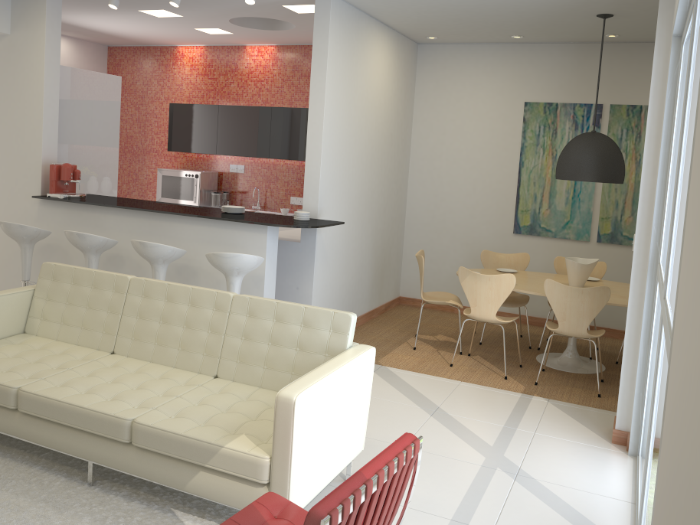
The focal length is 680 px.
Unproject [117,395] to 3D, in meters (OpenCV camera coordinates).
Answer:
(-1.25, 0.71, 3.68)

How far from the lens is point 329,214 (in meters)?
6.29

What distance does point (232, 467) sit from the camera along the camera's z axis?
3.15 metres

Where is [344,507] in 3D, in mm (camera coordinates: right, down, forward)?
(-17, 696, 1993)

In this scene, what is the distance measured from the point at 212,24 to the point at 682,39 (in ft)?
17.3

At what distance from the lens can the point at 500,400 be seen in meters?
5.32

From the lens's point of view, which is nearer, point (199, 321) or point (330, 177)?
point (199, 321)

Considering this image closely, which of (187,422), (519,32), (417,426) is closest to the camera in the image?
(187,422)

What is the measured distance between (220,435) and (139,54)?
7847mm

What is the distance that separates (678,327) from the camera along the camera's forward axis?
1.10 metres

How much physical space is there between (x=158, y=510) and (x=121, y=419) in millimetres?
474

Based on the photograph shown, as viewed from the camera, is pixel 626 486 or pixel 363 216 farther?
pixel 363 216

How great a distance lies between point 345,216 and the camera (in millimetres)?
6632

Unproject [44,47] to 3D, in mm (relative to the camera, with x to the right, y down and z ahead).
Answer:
(-2918, -2049, 6294)

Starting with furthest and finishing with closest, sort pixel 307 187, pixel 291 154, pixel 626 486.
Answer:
pixel 291 154, pixel 307 187, pixel 626 486

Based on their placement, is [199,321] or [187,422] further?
[199,321]

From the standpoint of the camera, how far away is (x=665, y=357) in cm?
262

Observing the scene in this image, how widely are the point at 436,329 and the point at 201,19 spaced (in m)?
4.28

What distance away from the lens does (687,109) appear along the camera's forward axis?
112 inches

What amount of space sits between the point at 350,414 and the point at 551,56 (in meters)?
5.40

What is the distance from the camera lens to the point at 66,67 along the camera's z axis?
6.77 m

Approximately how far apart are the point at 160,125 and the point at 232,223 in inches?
183

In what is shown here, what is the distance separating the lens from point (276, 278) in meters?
6.29
